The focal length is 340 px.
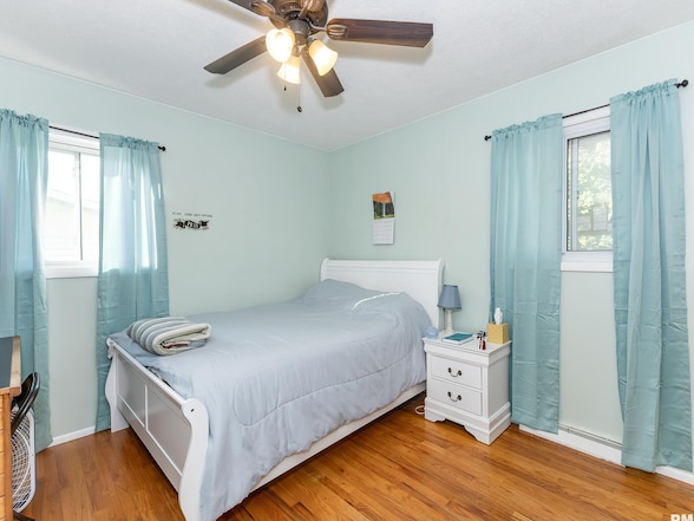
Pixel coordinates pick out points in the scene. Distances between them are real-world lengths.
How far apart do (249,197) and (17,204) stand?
1646 millimetres

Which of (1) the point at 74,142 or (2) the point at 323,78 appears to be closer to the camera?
(2) the point at 323,78

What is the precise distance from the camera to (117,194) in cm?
249

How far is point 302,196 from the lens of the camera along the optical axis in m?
3.76

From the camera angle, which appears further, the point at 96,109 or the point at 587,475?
the point at 96,109

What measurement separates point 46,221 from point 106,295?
65 cm

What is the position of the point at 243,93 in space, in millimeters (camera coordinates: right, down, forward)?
(-789, -1271, 2594)

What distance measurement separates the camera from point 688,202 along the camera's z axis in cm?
183

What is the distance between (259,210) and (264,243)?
334mm

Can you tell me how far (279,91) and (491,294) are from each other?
2.25m

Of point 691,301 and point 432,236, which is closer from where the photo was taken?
point 691,301

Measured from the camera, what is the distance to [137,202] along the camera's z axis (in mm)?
2560

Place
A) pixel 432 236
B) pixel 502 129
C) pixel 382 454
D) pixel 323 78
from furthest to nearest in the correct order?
pixel 432 236 > pixel 502 129 > pixel 382 454 > pixel 323 78

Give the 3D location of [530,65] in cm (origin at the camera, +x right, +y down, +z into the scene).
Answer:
(122, -129, 225)

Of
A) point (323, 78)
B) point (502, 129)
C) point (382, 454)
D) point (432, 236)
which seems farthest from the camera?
point (432, 236)

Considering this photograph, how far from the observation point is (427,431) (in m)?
2.40

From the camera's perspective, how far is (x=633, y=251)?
1.92 m

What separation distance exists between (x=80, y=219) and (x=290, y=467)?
7.52 feet

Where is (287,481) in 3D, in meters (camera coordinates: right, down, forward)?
(-0.33, 1.23, 1.88)

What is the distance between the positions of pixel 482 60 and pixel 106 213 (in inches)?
110

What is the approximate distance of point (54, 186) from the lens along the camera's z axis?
2424 mm

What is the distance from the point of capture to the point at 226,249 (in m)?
3.14

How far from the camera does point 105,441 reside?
2.33 metres
